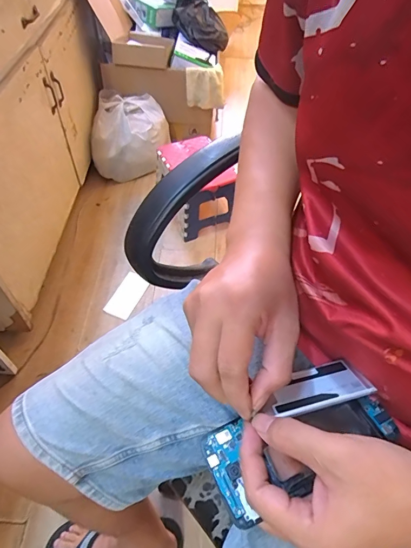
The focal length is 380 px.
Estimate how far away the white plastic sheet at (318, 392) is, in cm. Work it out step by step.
Endpoints: (272, 412), (372, 384)
Actual size ≈ 8.6 cm
Apparent size = √((372 − 272)² + (412 − 384)²) = 104 px
Depth = focal length × actual size / apparent size = 380 × 8.6 / 104 = 31.4 cm
